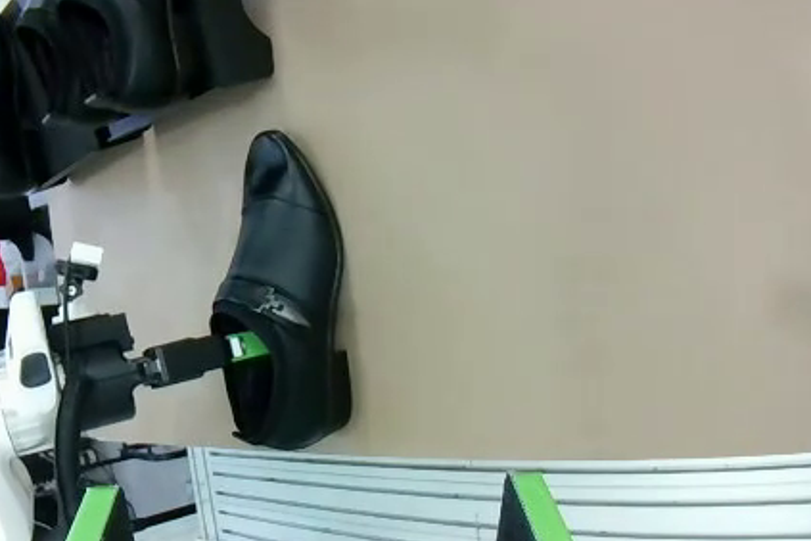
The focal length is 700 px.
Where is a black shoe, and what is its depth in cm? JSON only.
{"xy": [290, 398], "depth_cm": 55.0}
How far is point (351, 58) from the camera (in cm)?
56.1
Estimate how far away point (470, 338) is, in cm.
50.5
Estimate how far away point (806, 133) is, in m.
0.314
